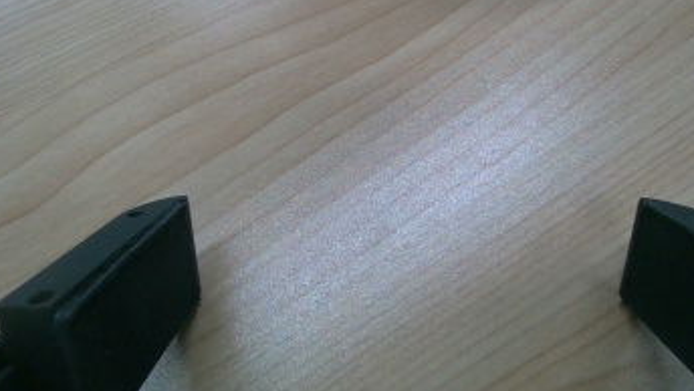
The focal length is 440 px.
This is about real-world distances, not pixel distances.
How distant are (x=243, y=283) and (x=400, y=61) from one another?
74 mm

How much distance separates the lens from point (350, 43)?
0.423ft

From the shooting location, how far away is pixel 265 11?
13.6 cm

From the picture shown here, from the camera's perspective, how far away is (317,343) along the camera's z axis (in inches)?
3.74

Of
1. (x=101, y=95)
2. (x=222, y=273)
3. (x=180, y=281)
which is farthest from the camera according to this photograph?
(x=101, y=95)

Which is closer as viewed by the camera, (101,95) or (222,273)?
(222,273)

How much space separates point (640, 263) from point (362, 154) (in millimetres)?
66

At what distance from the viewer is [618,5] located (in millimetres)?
130

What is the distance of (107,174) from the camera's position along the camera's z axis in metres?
0.115

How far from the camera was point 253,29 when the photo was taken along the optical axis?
0.133 meters

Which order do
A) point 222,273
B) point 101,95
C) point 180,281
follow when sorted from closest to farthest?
point 180,281
point 222,273
point 101,95

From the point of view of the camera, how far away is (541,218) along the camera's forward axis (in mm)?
103

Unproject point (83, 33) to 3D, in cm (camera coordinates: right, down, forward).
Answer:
(-8.0, -4.9, 13.6)

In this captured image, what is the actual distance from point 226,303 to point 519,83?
3.76 inches

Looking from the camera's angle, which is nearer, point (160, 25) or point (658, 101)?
point (658, 101)

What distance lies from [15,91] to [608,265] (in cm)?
16.3

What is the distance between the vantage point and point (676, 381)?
8.7 centimetres

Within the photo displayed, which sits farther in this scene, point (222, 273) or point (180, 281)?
point (222, 273)

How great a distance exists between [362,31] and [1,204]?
106 mm

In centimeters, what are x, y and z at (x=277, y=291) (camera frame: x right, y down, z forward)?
(-1.6, 2.2, 10.0)

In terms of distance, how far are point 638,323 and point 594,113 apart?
0.181 feet

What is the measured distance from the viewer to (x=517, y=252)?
0.329 feet

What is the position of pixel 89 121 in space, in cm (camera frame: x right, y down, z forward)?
(-7.0, -2.0, 12.2)
